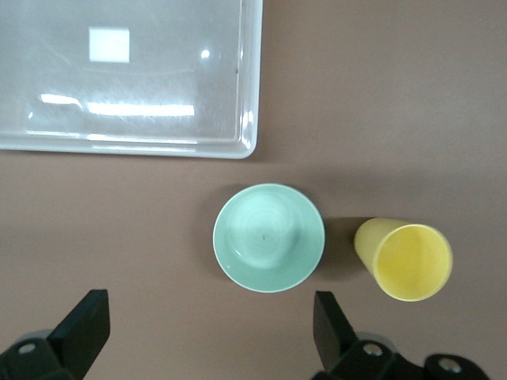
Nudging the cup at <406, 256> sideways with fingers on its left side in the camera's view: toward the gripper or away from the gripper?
away from the gripper
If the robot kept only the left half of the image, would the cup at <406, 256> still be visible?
no
